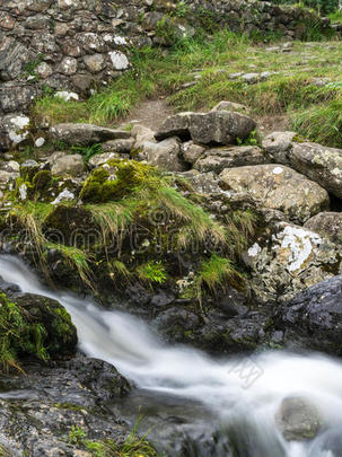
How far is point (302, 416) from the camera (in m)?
2.848
